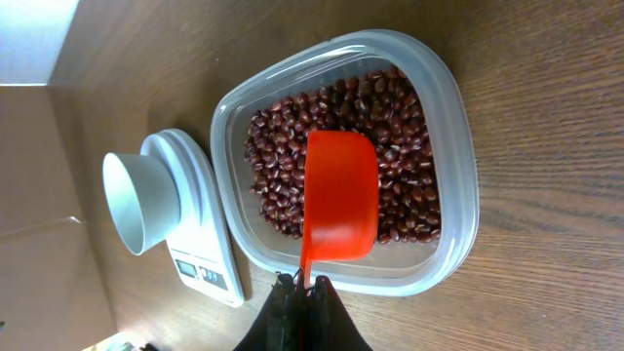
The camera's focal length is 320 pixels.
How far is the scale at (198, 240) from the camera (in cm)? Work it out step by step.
Physical size ~ 22.0 cm
Opposite edges: (167, 130), (216, 298)
Apparent size = sqrt((216 - 167)**2 + (298 - 130)**2) = 175 px
Distance = focal length * physical size / apparent size = 320 * 22.0 / 175 = 40.2 cm
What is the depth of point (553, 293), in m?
0.16
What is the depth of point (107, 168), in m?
0.38
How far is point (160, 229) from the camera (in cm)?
34.2
